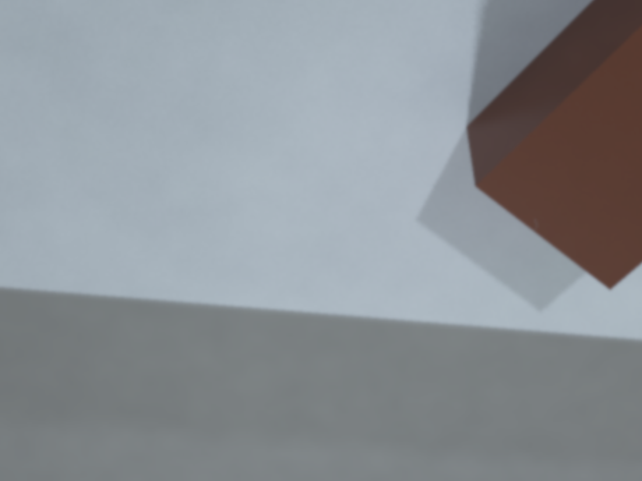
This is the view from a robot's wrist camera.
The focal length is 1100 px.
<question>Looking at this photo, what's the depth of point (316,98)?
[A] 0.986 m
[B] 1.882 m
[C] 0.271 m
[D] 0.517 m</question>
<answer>[C]</answer>
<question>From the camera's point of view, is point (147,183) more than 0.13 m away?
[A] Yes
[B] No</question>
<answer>[A]</answer>
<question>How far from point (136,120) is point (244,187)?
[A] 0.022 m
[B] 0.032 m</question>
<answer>[B]</answer>
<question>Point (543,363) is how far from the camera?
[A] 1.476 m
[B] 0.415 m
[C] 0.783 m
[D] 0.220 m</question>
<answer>[A]</answer>
